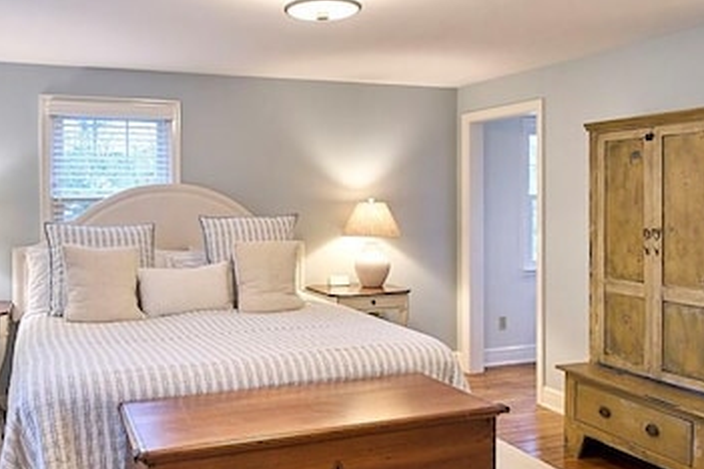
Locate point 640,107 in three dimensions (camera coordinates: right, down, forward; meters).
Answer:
(1.60, -0.70, 4.22)

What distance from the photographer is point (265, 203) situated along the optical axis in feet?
16.8

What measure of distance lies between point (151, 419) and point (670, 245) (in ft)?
8.66

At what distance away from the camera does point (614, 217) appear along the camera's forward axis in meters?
3.89

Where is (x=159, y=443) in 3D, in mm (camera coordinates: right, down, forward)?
(-547, 595, 1919)

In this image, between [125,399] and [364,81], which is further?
[364,81]

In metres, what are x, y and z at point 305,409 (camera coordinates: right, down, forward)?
(-0.15, 0.58, 2.28)

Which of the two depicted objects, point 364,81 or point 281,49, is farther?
point 364,81

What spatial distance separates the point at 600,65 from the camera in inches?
177

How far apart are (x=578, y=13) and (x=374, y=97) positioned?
2.11m

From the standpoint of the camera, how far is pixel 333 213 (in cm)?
540

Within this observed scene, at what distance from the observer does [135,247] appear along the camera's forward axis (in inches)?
157

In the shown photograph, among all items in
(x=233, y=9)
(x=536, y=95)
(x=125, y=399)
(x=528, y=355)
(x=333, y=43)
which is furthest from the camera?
(x=528, y=355)

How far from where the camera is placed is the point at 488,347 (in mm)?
6192

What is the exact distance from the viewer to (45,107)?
4470 millimetres

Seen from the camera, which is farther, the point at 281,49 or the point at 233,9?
the point at 281,49

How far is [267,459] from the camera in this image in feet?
6.64

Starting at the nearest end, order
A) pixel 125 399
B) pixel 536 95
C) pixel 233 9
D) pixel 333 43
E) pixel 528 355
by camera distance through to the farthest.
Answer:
1. pixel 125 399
2. pixel 233 9
3. pixel 333 43
4. pixel 536 95
5. pixel 528 355

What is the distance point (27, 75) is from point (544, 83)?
338 centimetres

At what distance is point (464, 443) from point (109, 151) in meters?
3.33

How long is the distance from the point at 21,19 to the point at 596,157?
3.06 metres

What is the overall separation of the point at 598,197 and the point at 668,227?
47 centimetres

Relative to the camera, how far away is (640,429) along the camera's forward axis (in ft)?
11.5
